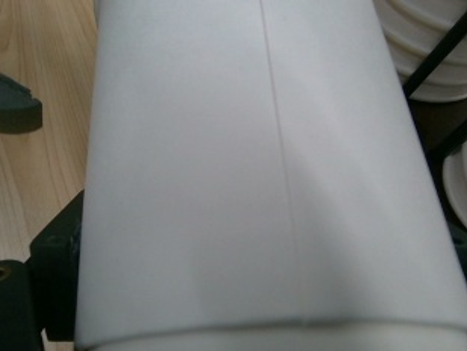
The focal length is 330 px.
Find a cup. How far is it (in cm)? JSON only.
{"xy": [266, 174], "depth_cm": 5.9}
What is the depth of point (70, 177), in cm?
18.2
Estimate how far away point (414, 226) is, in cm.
6.1
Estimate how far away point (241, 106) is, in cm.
6.4
